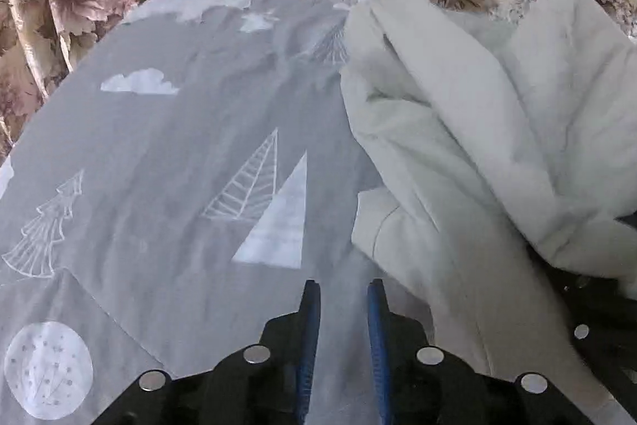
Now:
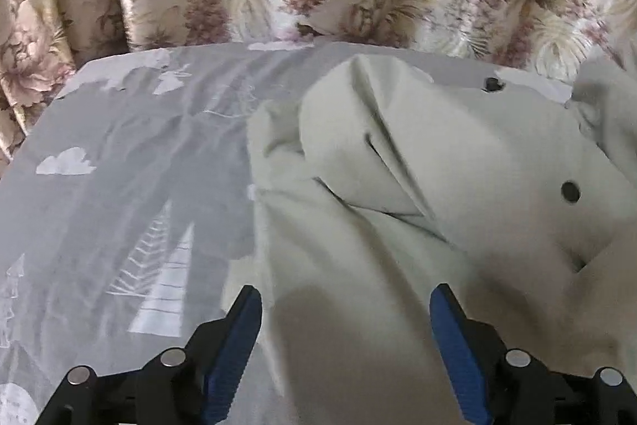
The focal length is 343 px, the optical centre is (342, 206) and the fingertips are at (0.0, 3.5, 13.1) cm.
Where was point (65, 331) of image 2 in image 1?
[140, 259]
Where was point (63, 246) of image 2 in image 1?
[142, 164]
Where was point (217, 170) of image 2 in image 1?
[325, 109]
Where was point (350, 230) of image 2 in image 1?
[477, 178]
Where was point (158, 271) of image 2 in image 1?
[269, 197]
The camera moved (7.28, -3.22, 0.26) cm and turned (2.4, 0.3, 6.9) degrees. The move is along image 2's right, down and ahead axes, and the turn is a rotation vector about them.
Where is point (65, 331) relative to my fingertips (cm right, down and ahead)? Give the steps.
Same point in image 1: (140, 259)
Lens distortion: too large to triangulate
Estimated depth ≈ 15.1 cm
Right of the camera ≈ -17.5 cm
Down from the camera ≈ 7.9 cm
Offset = (right, down, depth) - fingertips = (-17.5, 7.9, 15.1) - (0.0, 3.5, 13.1) = (-17.5, 4.4, 2.0) cm
Would closing now pinch that exact spot? no
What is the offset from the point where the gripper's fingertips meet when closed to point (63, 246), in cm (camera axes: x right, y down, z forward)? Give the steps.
Same point in image 1: (142, 164)
Lens distortion: too large to triangulate
Estimated depth ≈ 18.6 cm
Right of the camera ≈ -20.3 cm
Down from the camera ≈ 2.9 cm
Offset = (right, down, depth) - fingertips = (-20.3, 2.9, 18.6) - (0.0, 3.5, 13.1) = (-20.3, -0.6, 5.5) cm
Would closing now pinch that exact spot? no
